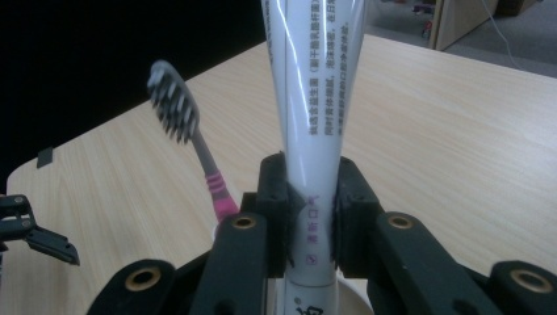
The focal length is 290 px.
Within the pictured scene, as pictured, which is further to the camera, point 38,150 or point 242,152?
point 38,150

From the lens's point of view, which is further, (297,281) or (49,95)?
(49,95)

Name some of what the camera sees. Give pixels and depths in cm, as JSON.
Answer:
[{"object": "toothbrush", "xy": [183, 106], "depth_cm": 11.2}, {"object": "tube", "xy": [314, 131], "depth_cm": 7.9}]

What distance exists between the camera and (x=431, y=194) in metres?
0.254

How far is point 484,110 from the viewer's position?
0.315 meters

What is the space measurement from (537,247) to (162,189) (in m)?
0.345

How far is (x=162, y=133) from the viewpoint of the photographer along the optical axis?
0.408m

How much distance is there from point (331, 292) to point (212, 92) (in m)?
0.417

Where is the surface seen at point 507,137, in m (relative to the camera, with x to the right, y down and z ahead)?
(0.230, -0.020, 0.283)

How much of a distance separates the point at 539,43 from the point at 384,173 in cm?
179.6

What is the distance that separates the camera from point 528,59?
1.377 m

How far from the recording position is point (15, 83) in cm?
41.1

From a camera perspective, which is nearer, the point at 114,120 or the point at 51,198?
the point at 51,198

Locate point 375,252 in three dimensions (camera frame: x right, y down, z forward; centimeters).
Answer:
(2.5, 2.4, 7.2)

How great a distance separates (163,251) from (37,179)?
0.262 meters

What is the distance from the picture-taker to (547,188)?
0.779ft

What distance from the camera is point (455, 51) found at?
5.072ft

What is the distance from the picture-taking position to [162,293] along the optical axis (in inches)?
2.09
